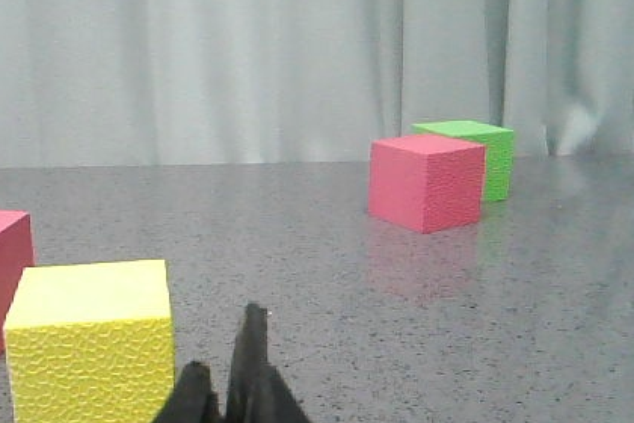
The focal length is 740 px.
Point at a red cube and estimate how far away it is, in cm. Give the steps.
Pixel: (424, 175)
Endpoints: (371, 180), (482, 186)
Apparent size = sqrt((482 - 371)^2 + (186 - 180)^2) = 111 px
True size: about 8.2 cm
Distance from the camera = focal length * true size / apparent size = 740 * 8.2 / 111 = 54.7 cm
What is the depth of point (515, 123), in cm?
77.6
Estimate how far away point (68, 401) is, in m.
0.274
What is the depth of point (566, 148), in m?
0.797
